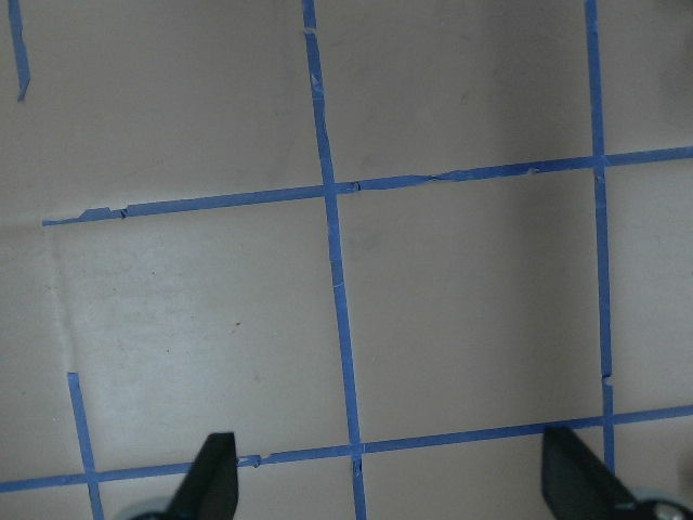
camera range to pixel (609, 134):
0.441m
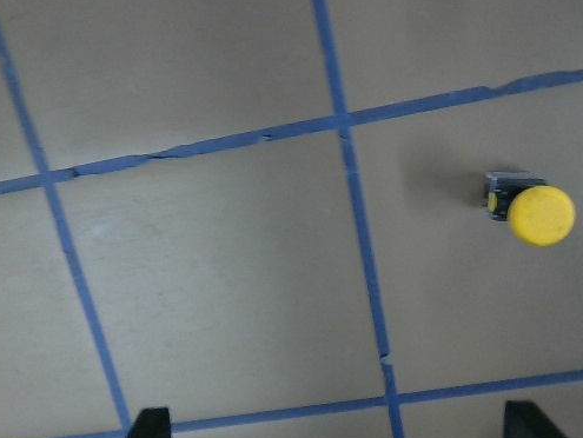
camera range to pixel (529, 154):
0.401m
